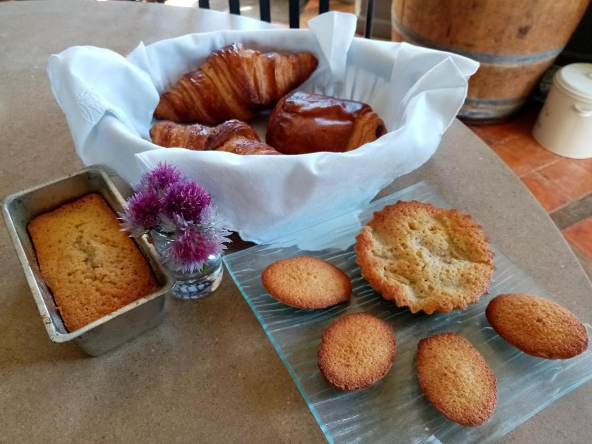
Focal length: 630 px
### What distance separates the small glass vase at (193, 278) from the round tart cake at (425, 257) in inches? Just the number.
6.9

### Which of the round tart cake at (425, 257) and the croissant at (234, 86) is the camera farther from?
croissant

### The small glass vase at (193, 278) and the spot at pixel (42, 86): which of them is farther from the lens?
spot at pixel (42, 86)

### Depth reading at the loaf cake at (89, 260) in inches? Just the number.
17.9

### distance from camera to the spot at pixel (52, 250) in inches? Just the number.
18.1

